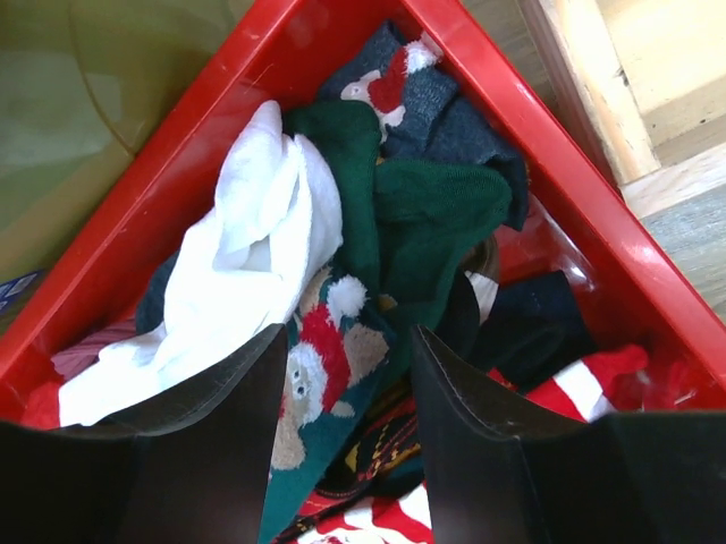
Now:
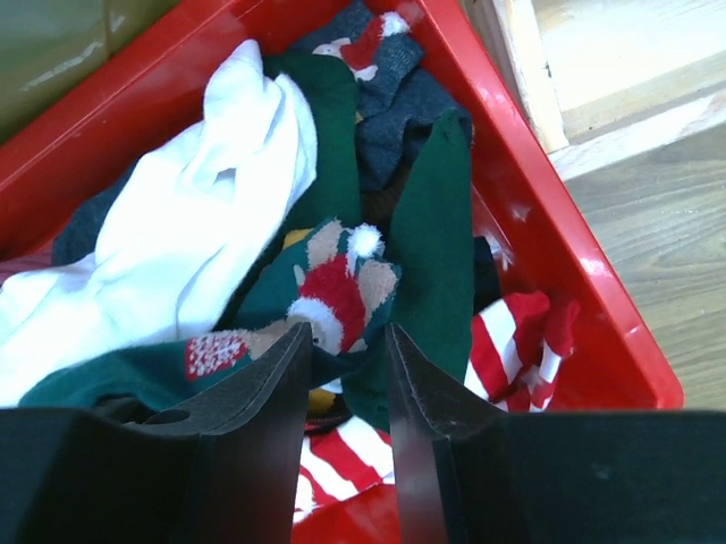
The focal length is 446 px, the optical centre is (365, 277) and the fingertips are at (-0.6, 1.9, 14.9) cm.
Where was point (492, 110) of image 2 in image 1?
[540, 151]
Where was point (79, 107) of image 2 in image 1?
[120, 206]
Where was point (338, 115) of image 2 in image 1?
[357, 171]
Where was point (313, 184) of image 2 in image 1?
[339, 250]
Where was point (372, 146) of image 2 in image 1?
[406, 202]
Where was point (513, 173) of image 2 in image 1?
[577, 218]
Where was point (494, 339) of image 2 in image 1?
[576, 402]
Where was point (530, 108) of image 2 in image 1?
[601, 129]
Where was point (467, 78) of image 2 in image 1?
[504, 118]
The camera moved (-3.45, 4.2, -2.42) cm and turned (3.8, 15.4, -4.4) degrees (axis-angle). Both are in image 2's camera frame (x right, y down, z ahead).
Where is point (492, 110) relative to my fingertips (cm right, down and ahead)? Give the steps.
Same point in image 1: (540, 151)
Lens distortion: small
With the camera's turn undone = (540, 151) rotated by (-3.8, -15.4, 4.4) degrees = (418, 198)
Parallax in y = 198 - 110 = 88 px
Pixels from centre = 198 - 277 = -79 px
Depth = (focal length * move down - pixels from centre * move ahead) / parallax = (446 * 4.2 - (-79) * (-2.42)) / 88 = (1873.2 - 191.18) / 88 = 1682.02 / 88 = 19.1 cm
Right of the camera = (x - centre x) * depth / focal length = (492 - 365) * 19.1 / 446 = 5.4 cm
Down from the camera = (y - centre y) * depth / focal length = (110 - 277) * 19.1 / 446 = -7.2 cm
Offset = (right, down, depth) - fingertips = (5.4, -7.2, 19.1) - (-0.6, 1.9, 14.9) = (6.0, -9.1, 4.2) cm
Is that point where the fingertips would close? no
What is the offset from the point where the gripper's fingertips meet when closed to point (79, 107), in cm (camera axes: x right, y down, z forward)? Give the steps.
Same point in image 1: (120, 206)
Lens distortion: small
With the camera's turn undone = (120, 206) rotated by (-3.8, -15.4, 4.4) degrees = (-57, 197)
Parallax in x = -57 - 79 = -136 px
Pixels from centre = -57 - 365 = -422 px
Depth = (focal length * move right - pixels from centre * move ahead) / parallax = (446 * (-3.45) - (-422) * (-2.42)) / (-136) = (-1538.7 - 1021.24) / (-136) = -2559.94 / (-136) = 18.8 cm
Right of the camera: about -12.2 cm
Down from the camera: about -7.3 cm
Offset = (right, down, depth) - fingertips = (-12.2, -7.3, 18.8) - (-0.6, 1.9, 14.9) = (-11.6, -9.2, 3.9) cm
Is that point where the fingertips would close? no
